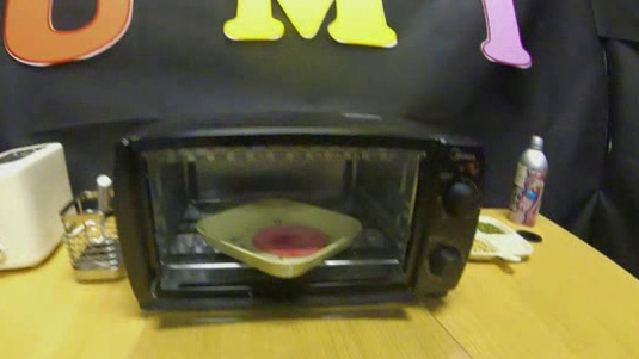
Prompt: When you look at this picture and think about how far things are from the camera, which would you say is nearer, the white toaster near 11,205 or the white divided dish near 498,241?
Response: That's the white toaster.

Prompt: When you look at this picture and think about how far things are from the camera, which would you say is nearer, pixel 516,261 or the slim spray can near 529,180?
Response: That's pixel 516,261.

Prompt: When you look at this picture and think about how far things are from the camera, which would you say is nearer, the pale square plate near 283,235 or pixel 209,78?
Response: That's the pale square plate near 283,235.

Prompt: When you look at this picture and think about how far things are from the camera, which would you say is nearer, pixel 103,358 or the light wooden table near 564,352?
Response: That's pixel 103,358.

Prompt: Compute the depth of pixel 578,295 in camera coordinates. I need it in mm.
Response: Somewhere near 407mm.

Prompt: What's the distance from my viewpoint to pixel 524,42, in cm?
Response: Maybe 78.1cm.

